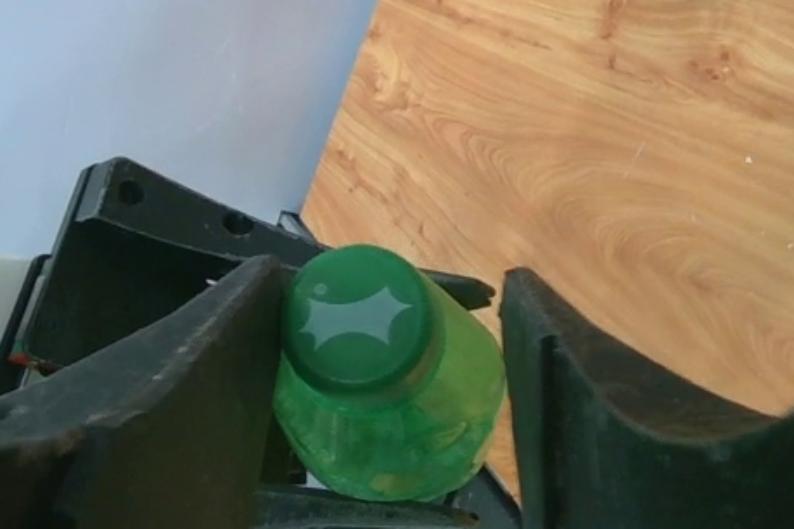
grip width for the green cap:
0.03 metres
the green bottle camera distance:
0.14 metres
